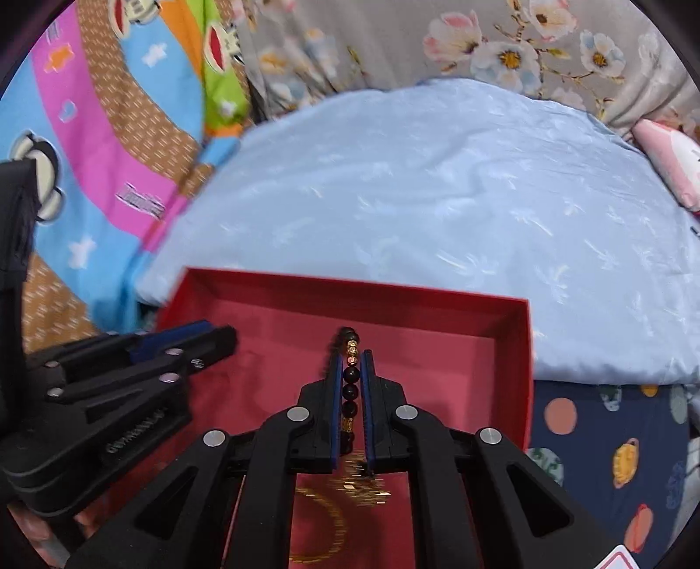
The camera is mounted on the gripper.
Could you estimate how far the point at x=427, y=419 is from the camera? around 7.0 centimeters
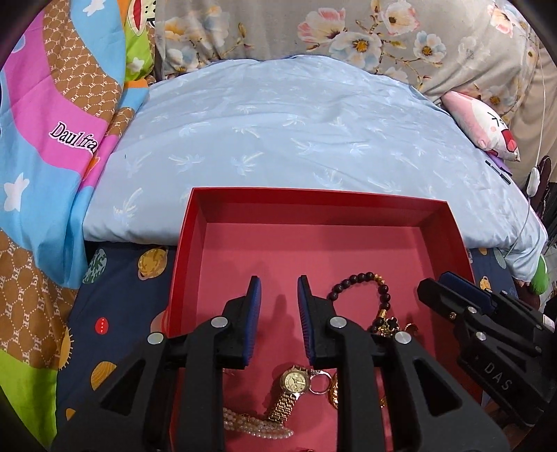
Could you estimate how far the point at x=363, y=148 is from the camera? around 30.5 centimeters
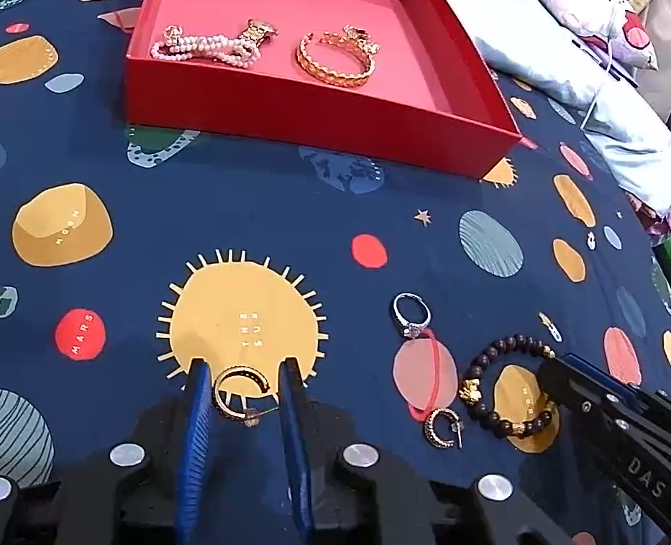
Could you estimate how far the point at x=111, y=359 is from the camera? around 14.3 centimeters
